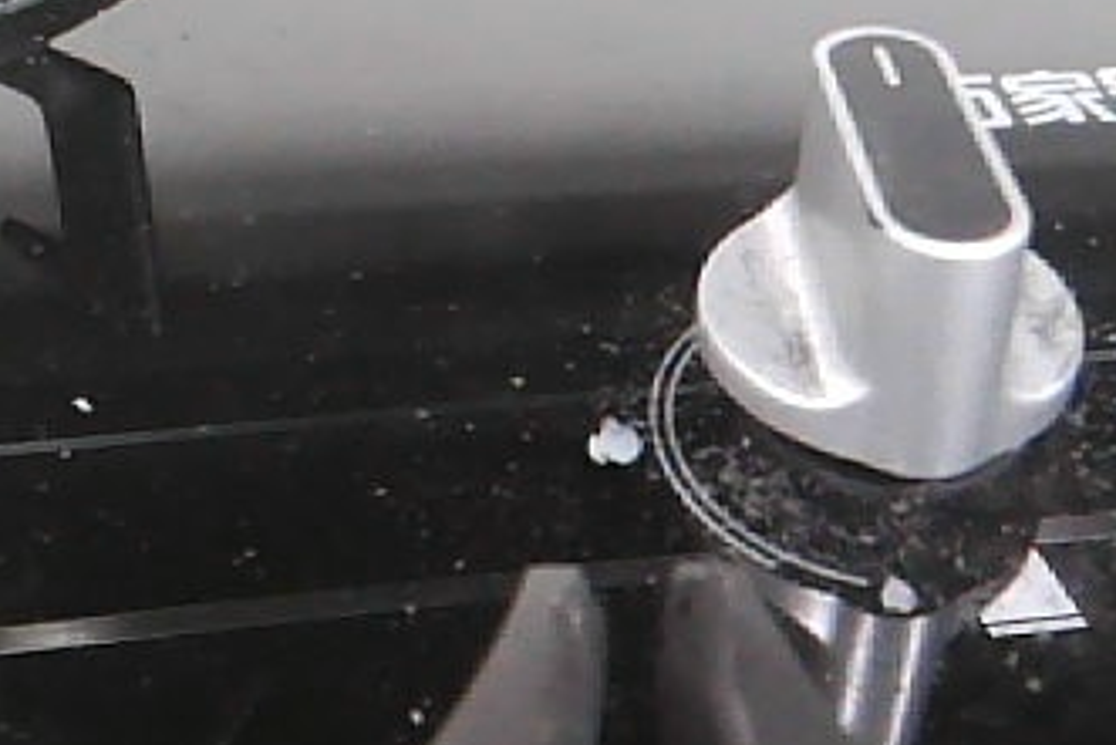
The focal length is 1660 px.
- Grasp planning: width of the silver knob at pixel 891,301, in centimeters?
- About 3.8 cm.
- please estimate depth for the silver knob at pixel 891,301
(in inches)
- About 6.3 in.
